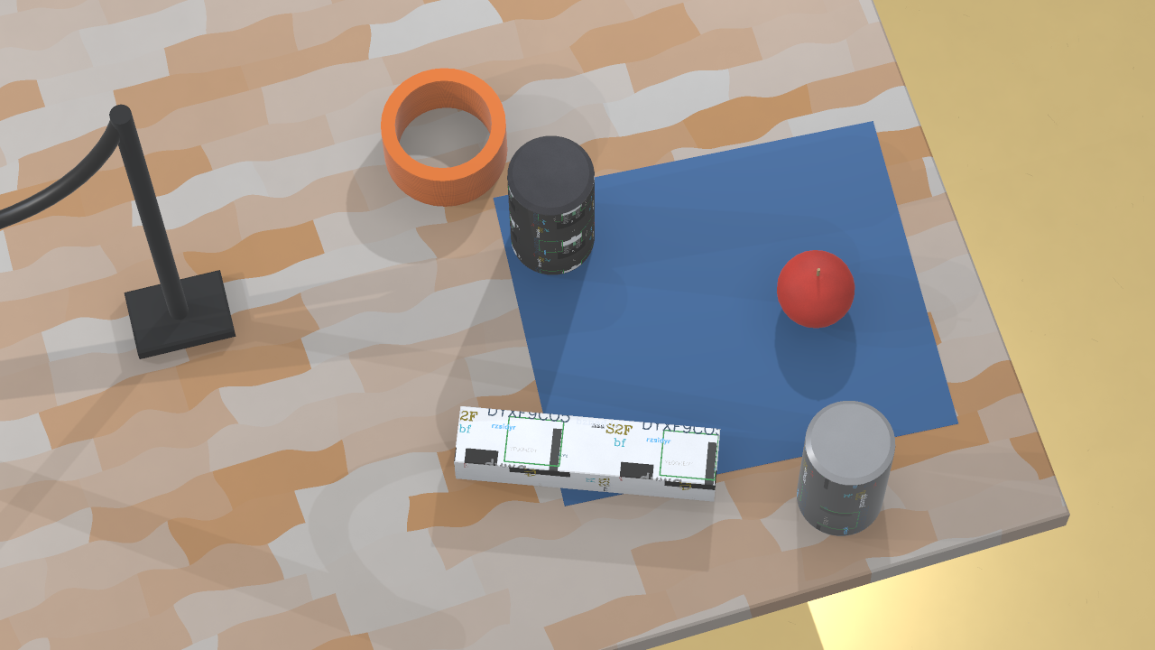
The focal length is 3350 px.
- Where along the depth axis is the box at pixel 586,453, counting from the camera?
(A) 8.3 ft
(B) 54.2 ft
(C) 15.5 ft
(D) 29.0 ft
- (A)
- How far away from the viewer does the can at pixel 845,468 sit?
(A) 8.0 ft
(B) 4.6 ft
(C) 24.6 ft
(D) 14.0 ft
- (A)
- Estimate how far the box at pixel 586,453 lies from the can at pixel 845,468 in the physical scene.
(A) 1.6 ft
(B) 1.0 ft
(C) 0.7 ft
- (C)
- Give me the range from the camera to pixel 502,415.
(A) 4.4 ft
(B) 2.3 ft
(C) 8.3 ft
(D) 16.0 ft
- (C)
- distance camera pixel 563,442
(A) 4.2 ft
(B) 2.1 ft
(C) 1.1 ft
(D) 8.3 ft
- (D)
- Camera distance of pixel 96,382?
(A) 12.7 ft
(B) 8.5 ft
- (B)
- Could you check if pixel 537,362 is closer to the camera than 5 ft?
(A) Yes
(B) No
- (B)
